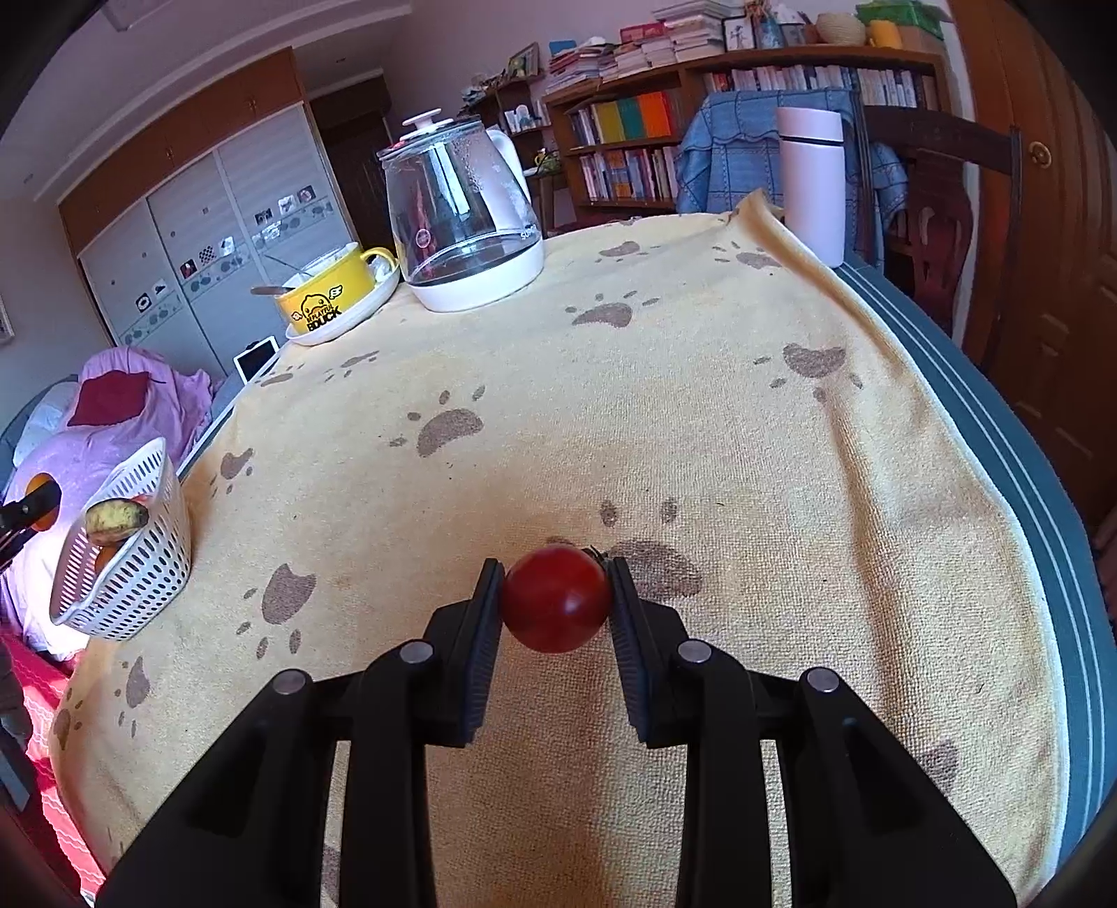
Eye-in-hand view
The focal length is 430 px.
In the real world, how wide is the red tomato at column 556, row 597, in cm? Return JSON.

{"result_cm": 2.9}

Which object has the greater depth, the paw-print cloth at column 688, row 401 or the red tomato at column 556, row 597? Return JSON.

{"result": "paw-print cloth"}

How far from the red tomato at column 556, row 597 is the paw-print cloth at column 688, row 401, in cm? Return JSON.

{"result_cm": 15.9}

